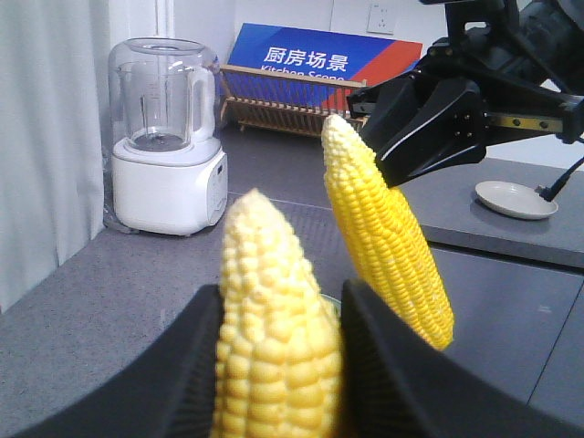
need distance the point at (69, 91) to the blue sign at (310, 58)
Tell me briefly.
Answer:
About 85.1 cm, straight-line.
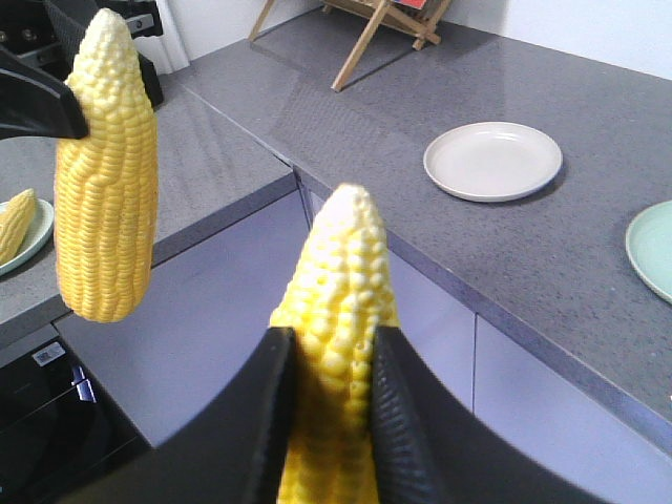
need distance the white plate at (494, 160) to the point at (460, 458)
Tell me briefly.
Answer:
About 80.9 cm, straight-line.
